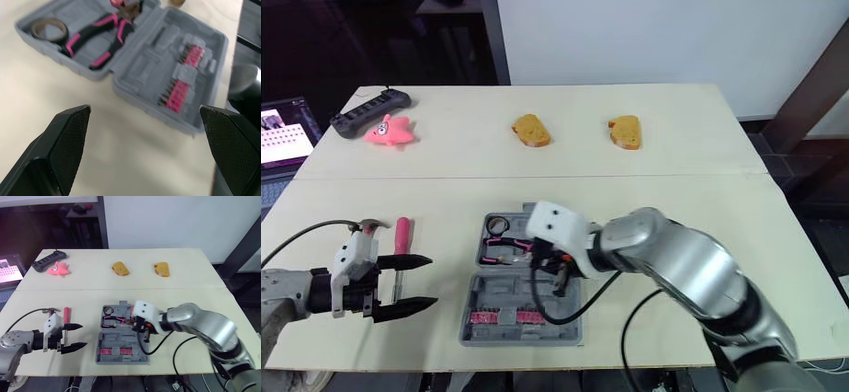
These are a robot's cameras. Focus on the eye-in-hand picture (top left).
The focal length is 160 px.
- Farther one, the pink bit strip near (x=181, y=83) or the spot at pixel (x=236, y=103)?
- My answer is the spot at pixel (x=236, y=103).
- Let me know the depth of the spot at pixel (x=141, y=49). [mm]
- 216 mm.
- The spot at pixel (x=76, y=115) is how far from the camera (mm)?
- Looks like 80 mm.
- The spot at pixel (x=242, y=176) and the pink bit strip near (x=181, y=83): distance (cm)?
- roughly 14.5 cm
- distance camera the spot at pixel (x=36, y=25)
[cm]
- 19.6 cm from the camera.
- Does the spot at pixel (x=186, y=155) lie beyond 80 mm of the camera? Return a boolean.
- true
